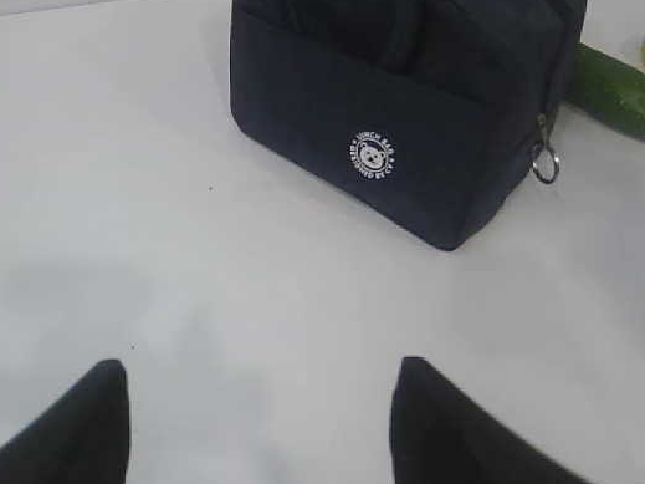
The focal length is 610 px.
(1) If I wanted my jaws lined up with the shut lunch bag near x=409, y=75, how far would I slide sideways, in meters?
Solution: 0.091 to the right
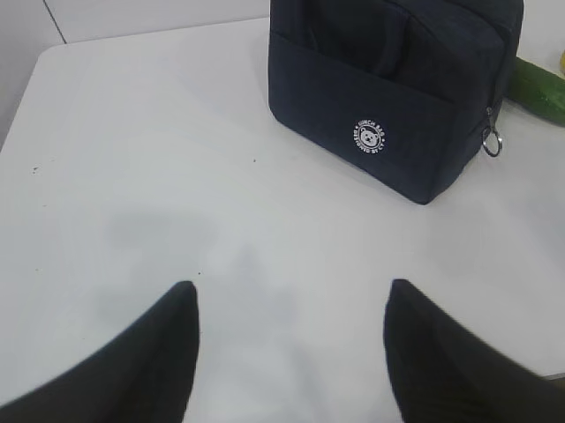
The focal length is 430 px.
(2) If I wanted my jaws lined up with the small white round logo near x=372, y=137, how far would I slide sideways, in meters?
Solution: 0.080 to the right
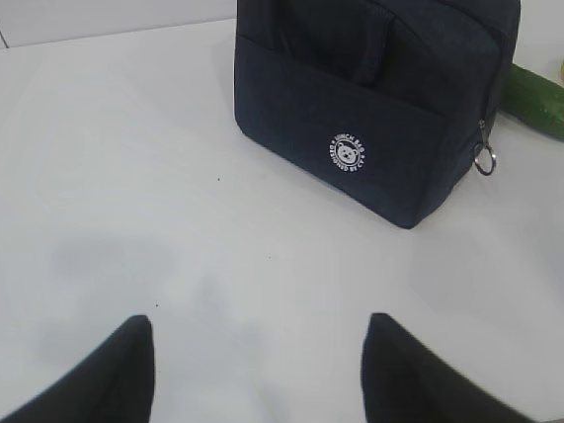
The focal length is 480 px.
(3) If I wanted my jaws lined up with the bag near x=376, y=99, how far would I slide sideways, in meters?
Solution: 0.092 to the right
